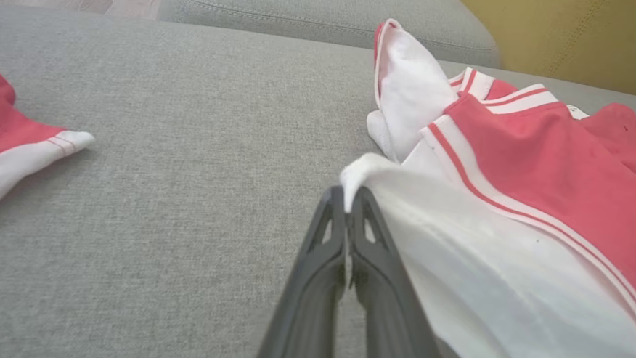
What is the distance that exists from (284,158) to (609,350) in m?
0.171

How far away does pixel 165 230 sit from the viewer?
0.167 metres

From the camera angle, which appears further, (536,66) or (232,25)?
(536,66)

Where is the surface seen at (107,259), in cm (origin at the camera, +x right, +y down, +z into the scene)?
(-8.7, 3.3, 15.4)

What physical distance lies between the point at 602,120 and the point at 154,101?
14.59 inches

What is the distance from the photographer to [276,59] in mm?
304

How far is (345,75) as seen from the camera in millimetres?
302

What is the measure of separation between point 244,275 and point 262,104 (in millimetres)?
127

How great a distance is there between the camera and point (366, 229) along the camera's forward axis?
9.2cm

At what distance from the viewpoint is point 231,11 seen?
0.475m

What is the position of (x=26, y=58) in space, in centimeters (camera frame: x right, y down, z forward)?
(-19.7, -8.2, 24.6)

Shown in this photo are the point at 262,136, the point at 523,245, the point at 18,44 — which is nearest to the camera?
the point at 523,245

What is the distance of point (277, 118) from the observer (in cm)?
23.6

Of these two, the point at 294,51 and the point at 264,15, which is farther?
the point at 264,15

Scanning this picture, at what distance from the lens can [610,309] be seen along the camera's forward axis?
0.119 metres

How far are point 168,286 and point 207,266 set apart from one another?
0.016 m

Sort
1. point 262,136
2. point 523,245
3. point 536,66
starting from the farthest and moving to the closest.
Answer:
point 536,66 > point 262,136 > point 523,245

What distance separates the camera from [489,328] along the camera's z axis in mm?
115

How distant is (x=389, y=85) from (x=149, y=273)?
0.476 ft

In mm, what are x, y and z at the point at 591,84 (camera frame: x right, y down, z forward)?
(472, -163, 564)

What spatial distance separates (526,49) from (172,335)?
68.6 centimetres

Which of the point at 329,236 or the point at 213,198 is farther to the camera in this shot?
the point at 213,198

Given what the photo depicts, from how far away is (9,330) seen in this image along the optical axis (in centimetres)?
13.1
